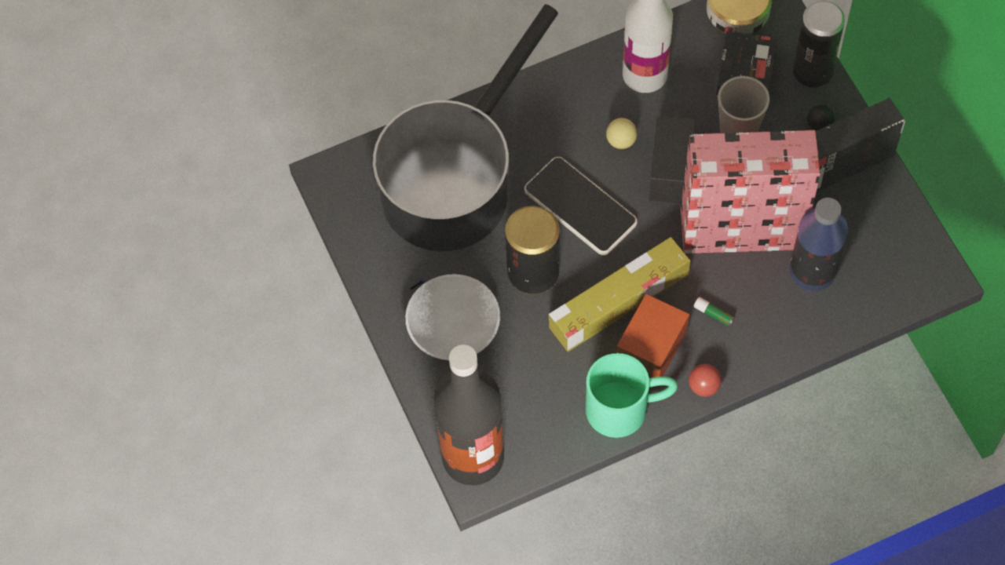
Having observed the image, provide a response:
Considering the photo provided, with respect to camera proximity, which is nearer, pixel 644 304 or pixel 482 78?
pixel 644 304

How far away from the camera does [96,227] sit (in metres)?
3.508

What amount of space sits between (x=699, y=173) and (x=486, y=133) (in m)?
0.328

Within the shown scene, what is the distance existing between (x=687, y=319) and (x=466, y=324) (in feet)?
0.908

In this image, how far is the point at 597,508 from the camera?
3272 millimetres

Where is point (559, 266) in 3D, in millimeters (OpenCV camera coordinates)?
(72, -20, 2614)

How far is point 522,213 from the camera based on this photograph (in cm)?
253.5

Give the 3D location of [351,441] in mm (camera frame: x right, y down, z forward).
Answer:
(-242, 255, 3330)

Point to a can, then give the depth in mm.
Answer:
(818, 44), 2643 mm

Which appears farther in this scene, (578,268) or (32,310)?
(32,310)

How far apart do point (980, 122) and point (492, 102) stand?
0.669 metres

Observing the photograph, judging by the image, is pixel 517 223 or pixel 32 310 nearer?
pixel 517 223

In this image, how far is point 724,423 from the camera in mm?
3328

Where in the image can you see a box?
(747, 190)

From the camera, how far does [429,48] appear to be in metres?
3.646

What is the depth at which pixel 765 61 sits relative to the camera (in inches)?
107.46

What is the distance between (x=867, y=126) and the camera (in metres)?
2.609

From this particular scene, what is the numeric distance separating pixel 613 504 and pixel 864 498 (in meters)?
0.394

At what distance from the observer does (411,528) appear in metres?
3.264
